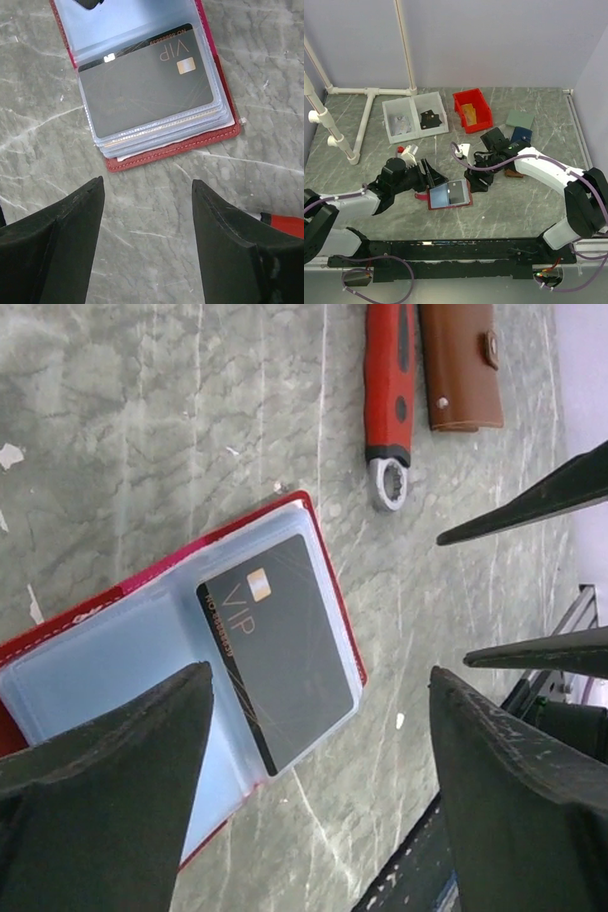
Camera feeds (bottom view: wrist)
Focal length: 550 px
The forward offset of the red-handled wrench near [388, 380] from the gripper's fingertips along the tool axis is 19.6 cm.
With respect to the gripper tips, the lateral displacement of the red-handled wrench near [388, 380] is 2.9 cm right.
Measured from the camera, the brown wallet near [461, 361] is 34.8 cm away.
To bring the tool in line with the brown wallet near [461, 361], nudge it right.
